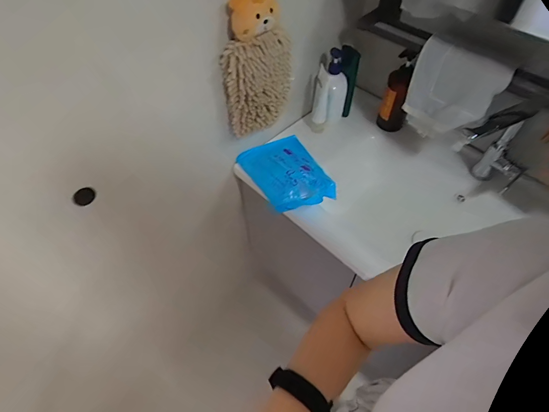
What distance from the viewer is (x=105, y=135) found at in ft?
3.92

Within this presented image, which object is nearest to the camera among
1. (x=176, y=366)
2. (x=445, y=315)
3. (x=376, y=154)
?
(x=445, y=315)

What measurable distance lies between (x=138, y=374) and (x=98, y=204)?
703 mm

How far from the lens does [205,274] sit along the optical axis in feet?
4.75

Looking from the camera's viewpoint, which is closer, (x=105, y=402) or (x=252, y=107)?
(x=252, y=107)

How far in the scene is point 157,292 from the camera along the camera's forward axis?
142.7 cm

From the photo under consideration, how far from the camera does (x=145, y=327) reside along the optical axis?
4.613 feet

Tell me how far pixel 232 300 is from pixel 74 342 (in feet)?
2.00

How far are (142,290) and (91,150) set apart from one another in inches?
23.00

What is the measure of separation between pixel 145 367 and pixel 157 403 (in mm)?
156

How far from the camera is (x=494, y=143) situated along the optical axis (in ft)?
2.60

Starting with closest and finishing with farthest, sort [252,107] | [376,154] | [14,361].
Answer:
[252,107], [376,154], [14,361]

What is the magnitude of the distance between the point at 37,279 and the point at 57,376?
361 millimetres

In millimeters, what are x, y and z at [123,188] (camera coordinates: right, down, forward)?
(-565, -67, 1269)

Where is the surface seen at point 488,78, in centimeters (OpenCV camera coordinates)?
(45.7, -27.1, 72.4)

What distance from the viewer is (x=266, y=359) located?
4.926 feet

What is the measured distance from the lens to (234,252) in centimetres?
142.4

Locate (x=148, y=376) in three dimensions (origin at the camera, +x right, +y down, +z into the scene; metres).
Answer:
(-0.513, 0.698, 1.386)

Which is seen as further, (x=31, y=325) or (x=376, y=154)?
(x=31, y=325)

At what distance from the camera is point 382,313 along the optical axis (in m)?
0.38

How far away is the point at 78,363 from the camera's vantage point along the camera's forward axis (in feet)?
4.17

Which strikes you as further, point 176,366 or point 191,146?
point 176,366

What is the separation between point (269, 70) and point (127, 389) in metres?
1.32
